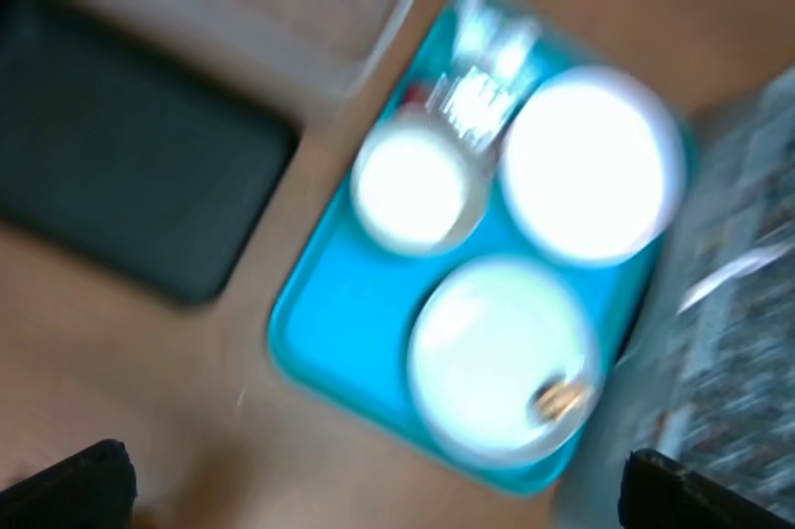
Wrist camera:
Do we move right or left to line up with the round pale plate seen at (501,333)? right
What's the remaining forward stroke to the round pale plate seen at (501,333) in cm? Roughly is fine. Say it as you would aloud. thirty-four centimetres
